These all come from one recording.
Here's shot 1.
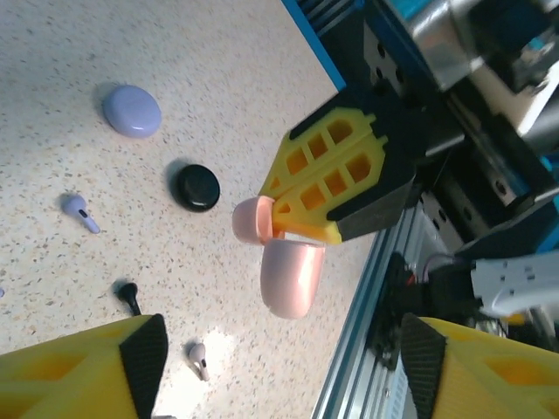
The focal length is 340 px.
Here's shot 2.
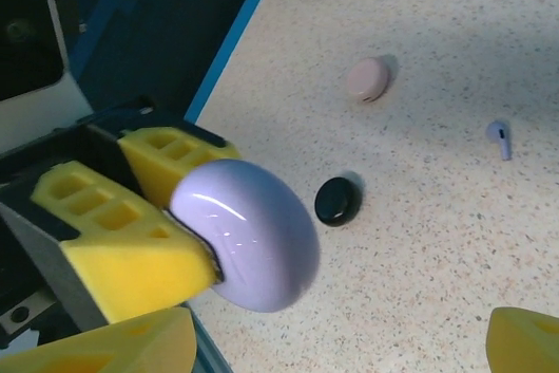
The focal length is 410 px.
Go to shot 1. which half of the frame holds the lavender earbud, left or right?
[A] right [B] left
B
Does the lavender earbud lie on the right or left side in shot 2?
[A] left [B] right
B
